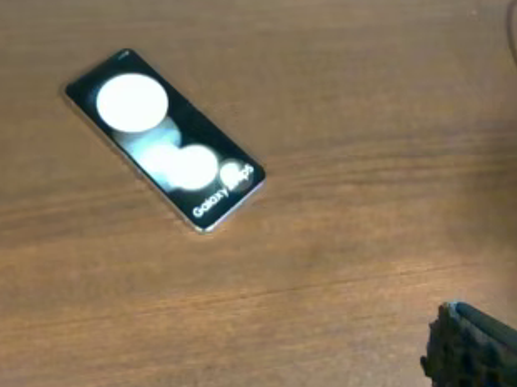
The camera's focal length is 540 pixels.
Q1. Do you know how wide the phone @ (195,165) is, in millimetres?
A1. 66mm

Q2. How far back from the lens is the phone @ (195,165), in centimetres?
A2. 40.6cm

